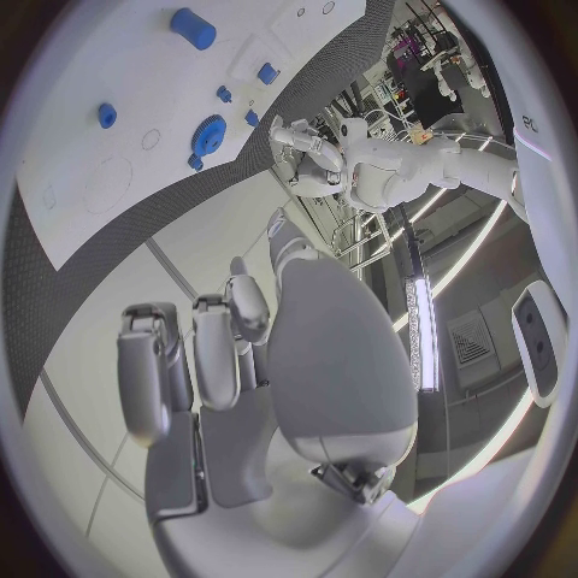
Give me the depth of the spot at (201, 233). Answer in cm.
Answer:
77.6 centimetres.
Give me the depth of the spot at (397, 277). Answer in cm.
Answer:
257.9 centimetres.
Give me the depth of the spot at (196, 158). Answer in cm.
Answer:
22.0 centimetres.
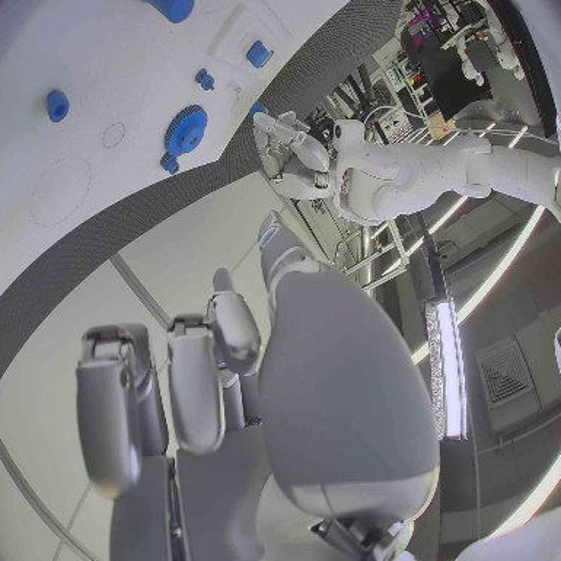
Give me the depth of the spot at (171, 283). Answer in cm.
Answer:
74.0 centimetres.
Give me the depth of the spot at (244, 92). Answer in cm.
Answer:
26.2 centimetres.
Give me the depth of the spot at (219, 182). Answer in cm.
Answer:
55.4 centimetres.
